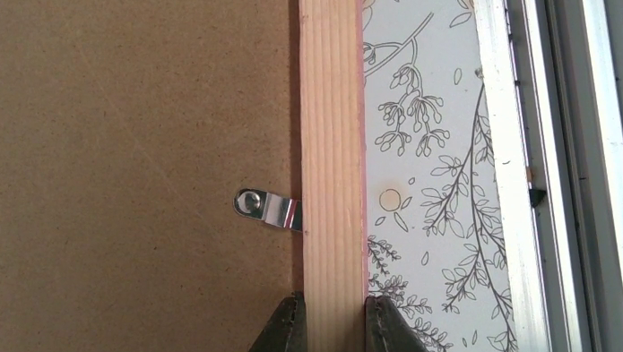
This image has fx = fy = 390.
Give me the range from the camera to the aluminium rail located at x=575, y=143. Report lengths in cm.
16.0

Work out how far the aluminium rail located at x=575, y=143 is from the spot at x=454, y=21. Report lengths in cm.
7.3

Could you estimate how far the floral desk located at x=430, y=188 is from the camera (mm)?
157

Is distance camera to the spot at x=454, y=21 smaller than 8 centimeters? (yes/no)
No

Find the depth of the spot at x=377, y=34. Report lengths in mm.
162

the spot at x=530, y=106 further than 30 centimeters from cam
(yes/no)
No

